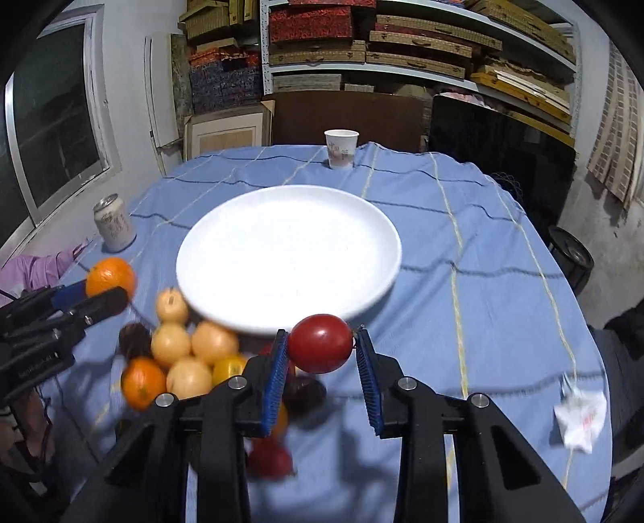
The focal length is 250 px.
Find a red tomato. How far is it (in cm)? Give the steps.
Location: (320, 342)
Endpoints: (320, 314), (320, 373)
Apparent span = 373 - 314 = 59 px
Actual span ~ 2.8 cm
Distance from the camera = focal length * actual span / apparent span = 250 * 2.8 / 59 = 11.9 cm
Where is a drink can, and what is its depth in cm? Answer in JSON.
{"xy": [112, 220], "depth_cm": 28.8}
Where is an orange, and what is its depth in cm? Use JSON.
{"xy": [141, 378], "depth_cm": 14.4}
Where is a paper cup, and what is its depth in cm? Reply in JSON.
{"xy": [341, 140], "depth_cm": 45.8}
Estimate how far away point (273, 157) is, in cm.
58.2
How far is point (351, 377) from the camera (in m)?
0.187
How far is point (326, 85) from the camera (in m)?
1.082
